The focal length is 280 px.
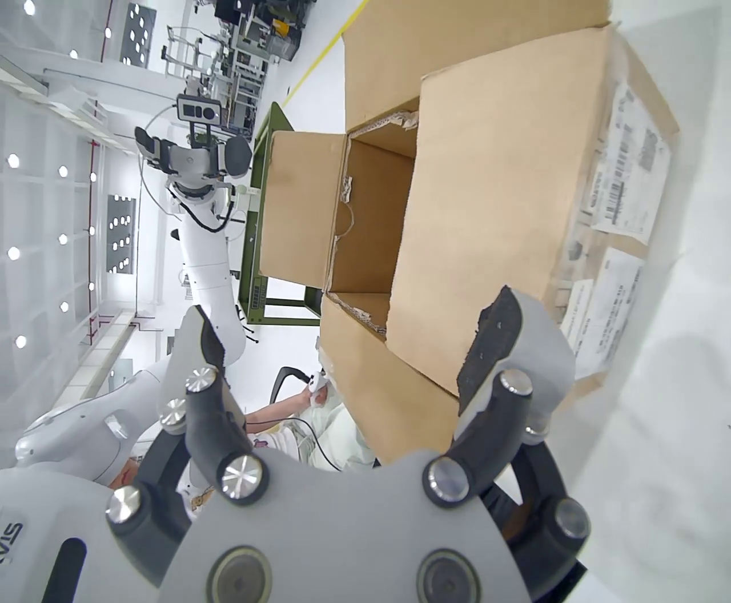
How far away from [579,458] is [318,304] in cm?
107.9

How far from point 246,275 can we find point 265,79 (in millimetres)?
5209

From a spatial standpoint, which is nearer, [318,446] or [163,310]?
[318,446]

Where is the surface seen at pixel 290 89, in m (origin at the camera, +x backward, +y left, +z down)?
(-3.518, 0.928, -2.731)

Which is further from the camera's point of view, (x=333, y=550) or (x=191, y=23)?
(x=191, y=23)

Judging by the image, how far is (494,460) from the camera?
0.061m

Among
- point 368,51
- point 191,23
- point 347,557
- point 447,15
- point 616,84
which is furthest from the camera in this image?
point 191,23

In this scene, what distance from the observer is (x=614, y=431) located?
0.232m

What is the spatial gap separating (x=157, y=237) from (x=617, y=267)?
7.521 meters

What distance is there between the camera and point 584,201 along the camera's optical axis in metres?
0.144

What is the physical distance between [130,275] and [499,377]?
8.040 metres

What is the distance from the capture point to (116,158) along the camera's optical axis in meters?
5.660

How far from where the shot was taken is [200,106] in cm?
41.1

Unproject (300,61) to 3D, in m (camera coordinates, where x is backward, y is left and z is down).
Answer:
(-3.300, 0.764, -2.943)

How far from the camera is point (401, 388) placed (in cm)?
25.4

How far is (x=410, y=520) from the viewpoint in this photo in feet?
0.173

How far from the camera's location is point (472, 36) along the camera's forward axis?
0.178 m

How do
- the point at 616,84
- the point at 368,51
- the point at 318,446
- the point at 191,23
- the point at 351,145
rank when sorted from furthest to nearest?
the point at 191,23, the point at 318,446, the point at 351,145, the point at 368,51, the point at 616,84

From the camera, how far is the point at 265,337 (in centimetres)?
393.3

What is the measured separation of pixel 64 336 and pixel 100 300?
1.021 metres

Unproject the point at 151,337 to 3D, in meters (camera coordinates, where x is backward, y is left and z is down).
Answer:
(-6.152, 4.865, 1.043)

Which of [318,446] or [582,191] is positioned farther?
[318,446]

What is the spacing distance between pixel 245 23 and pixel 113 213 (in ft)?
16.305
